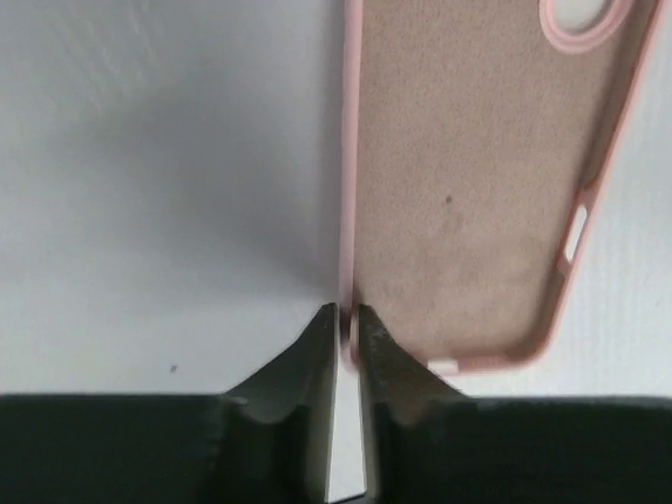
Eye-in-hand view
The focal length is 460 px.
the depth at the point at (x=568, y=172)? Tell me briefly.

That's 5.4 in.

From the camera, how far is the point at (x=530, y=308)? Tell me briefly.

6.3 in.

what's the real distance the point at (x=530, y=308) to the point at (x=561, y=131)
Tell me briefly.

~2.5 in

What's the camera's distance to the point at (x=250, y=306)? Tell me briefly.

Maybe 6.1 in.

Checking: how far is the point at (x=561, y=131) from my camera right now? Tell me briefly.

About 5.1 in.

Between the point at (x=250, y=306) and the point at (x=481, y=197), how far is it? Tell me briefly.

Looks like 3.2 in.

